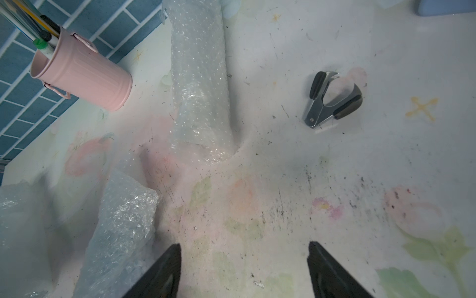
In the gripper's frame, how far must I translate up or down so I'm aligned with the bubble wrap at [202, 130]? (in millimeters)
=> Move the gripper 26 millimeters up.
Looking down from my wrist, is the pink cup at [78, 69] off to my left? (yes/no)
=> yes
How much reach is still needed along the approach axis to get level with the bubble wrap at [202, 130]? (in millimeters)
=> 114 millimeters in the pointing direction.
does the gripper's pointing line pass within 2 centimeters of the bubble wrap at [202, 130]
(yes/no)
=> no
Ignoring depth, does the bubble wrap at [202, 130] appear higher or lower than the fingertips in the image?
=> The bubble wrap at [202, 130] is higher in the image.
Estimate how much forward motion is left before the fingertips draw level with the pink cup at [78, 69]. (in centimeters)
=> The pink cup at [78, 69] is 25.1 centimeters ahead.
